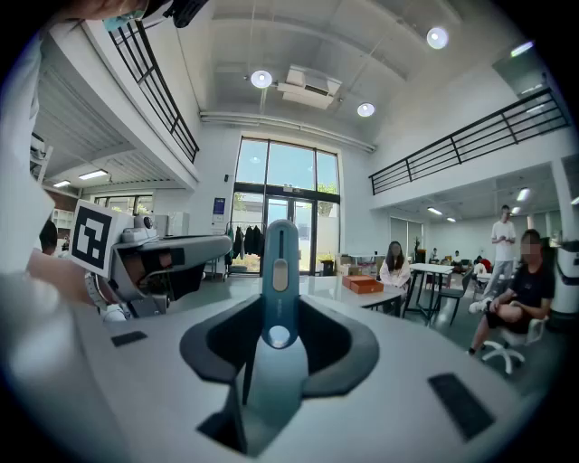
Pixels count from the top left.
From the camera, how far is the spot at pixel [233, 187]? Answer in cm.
~359.0 centimeters

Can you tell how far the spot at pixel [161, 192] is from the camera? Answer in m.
~2.966 meters

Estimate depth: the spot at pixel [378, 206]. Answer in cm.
~392.5 centimeters

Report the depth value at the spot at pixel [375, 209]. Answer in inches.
~170.3 inches

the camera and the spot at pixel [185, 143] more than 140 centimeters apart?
yes

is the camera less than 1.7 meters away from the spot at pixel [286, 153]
no

